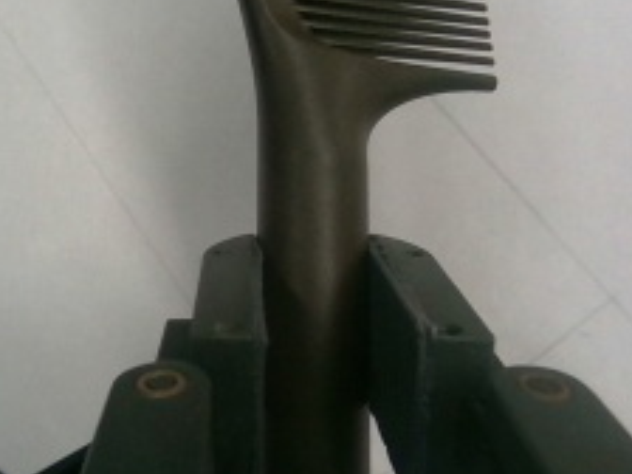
I want to know how far the spot at (337, 210) is from the camera. Report lengths in inches.
about 3.5 inches

I want to know how far the spot at (286, 393) is from the camera. Report lengths in inches.
about 3.4 inches

I want to know how far the spot at (102, 179) is from the camera. Report lengths in inches.
about 6.5 inches

I want to know how far the spot at (424, 232) is from the camera. Report lengths in inches.
about 6.7 inches

I want to know how far the spot at (100, 167) is from the camera. Report lengths in inches.
about 6.6 inches

I want to know how far the spot at (15, 57) is from the camera. Report lengths in inches.
about 7.0 inches

What's the range from the camera to the spot at (159, 292) in inches?
about 6.2 inches

